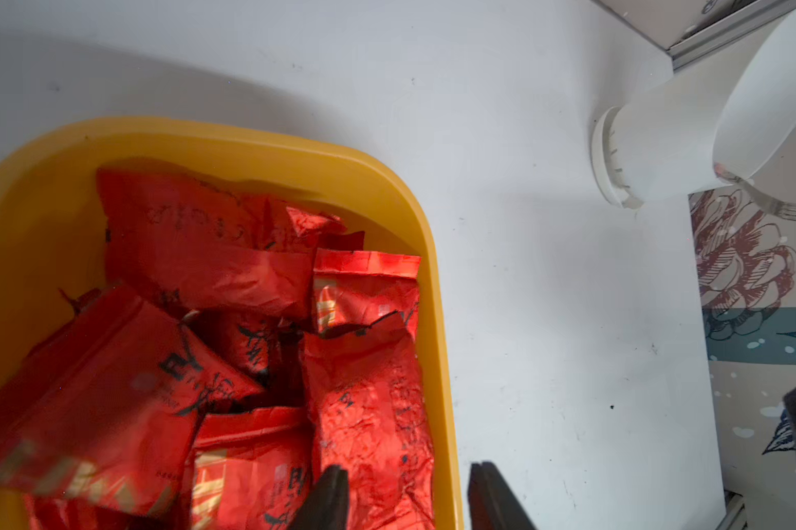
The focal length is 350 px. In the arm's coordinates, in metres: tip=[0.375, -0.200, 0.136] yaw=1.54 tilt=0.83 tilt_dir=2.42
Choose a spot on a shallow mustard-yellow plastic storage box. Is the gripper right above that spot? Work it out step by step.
Shallow mustard-yellow plastic storage box: pixel (32, 221)
Going straight down, the gripper lands at: (334, 428)
Error right in the picture ≈ -0.095 m
Error up in the picture ≈ 0.069 m
Picture right, in the arm's axes = (cos(yaw), sin(yaw)) = (cos(1.54), sin(1.54)) = (0.031, 1.000)
Picture up, in the arm's axes = (-sin(yaw), cos(yaw)) = (-1.000, 0.031)
Move = error right × picture right + error up × picture up = -0.095 × (0.031, 1.000) + 0.069 × (-1.000, 0.031) = (-0.072, -0.093) m
Target = tip + move = (0.375, -0.200) + (-0.072, -0.093) = (0.303, -0.293) m
Length of the move = √((-0.072)² + (-0.093)²) = 0.118 m
Lined up (within 0.02 m)? 0.118 ≥ 0.02, so no
